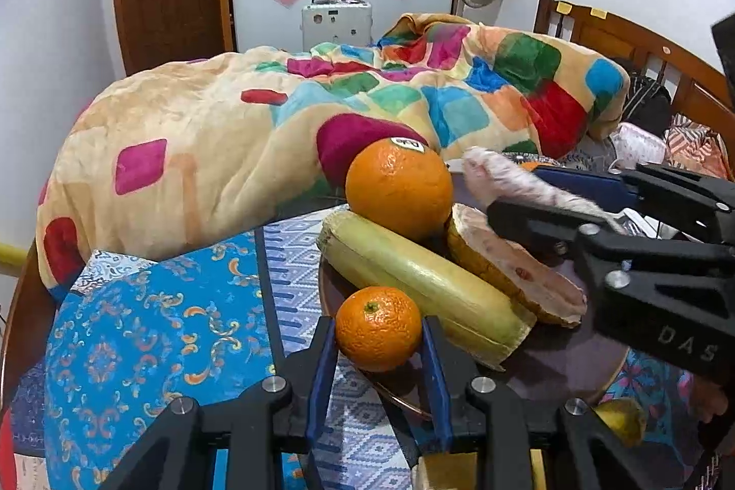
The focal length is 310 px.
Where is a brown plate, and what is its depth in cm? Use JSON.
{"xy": [557, 366], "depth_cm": 13.7}
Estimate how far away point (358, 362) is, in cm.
10.7
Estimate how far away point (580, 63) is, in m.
0.455
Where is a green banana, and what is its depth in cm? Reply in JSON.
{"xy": [421, 279], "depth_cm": 13.9}
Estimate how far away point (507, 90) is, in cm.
52.6
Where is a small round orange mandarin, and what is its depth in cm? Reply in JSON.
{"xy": [378, 327], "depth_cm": 10.5}
